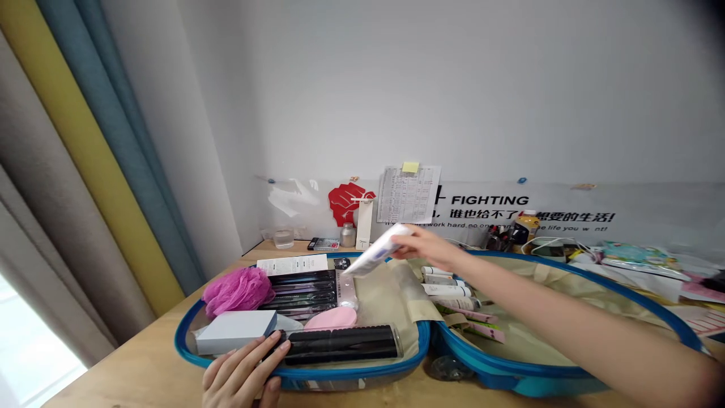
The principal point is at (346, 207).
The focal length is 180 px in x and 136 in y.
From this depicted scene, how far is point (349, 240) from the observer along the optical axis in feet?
2.535

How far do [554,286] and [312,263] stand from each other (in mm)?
644

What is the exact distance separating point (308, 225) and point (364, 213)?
0.288m

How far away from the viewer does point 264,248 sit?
0.783 meters

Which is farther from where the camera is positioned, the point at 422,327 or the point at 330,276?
the point at 330,276

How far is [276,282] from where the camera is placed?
481 mm

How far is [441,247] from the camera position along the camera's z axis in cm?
25.9

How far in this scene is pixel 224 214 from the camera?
24.89 inches

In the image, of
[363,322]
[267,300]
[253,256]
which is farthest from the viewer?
[253,256]

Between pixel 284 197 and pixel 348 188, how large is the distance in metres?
0.312

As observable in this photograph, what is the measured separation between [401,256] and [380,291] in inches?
5.55

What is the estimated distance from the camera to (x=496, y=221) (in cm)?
73.9

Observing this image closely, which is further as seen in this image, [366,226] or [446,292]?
[366,226]

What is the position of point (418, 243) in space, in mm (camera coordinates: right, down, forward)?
(110, 72, 272)

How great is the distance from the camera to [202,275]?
2.400 feet

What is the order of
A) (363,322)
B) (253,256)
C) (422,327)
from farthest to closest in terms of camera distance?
(253,256) > (363,322) > (422,327)

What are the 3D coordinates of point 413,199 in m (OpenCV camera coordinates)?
(0.270, -0.043, 0.720)

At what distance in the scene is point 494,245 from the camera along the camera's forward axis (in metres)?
0.691

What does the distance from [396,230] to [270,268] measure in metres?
0.327

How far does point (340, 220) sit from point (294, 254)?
257 millimetres

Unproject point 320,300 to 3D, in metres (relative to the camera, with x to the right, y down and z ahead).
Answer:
(-0.060, 0.282, 0.408)

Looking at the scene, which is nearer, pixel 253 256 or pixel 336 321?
pixel 336 321

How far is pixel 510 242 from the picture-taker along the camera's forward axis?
0.703 meters
